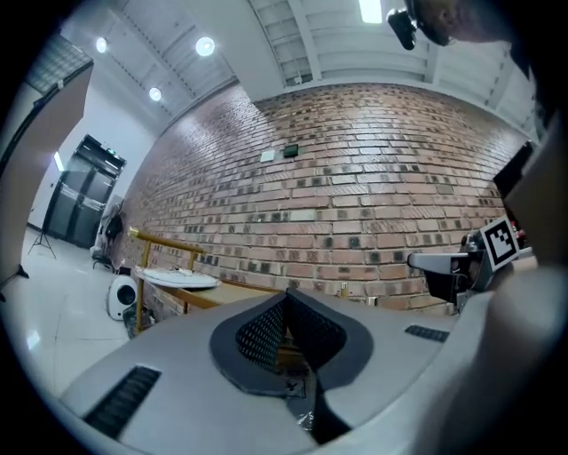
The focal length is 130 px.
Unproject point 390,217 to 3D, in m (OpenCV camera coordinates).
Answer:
(0.433, -0.030, 0.472)

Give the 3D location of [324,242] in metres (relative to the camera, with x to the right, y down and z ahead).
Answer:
(0.159, 0.071, 0.529)

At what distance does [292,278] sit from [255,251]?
212 millimetres

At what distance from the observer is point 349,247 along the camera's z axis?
1.610 ft

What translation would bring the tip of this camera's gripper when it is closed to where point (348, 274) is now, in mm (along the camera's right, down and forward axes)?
(229, 133, 350)

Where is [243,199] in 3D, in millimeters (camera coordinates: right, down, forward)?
(-237, -143, 739)

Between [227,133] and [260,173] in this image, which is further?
[227,133]

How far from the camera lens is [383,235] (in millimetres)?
460

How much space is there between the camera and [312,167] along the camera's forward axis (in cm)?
66.4

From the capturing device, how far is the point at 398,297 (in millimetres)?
371

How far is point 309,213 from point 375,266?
0.346m

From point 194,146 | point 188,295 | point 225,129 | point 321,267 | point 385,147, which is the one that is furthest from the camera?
point 194,146

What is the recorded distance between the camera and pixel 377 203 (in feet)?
1.659

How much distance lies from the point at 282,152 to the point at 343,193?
0.458 metres

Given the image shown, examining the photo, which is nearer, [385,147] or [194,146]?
[385,147]

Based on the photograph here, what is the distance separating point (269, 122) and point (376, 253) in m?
1.190

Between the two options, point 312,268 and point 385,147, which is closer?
point 312,268

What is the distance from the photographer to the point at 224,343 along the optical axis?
0.154 feet

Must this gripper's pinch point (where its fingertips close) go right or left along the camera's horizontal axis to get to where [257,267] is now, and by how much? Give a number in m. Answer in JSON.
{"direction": "left", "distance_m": 0.131}

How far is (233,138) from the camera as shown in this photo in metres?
1.042

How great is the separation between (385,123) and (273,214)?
922 mm

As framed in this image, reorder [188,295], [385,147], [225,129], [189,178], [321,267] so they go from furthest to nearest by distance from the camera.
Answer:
[225,129] → [189,178] → [385,147] → [321,267] → [188,295]

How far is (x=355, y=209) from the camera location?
1.735 feet

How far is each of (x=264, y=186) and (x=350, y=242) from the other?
0.520 m

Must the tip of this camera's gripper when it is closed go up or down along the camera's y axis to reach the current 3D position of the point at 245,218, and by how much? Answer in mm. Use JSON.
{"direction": "up", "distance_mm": 87}

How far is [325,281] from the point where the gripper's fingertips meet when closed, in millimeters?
430

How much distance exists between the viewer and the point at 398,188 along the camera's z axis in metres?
0.493
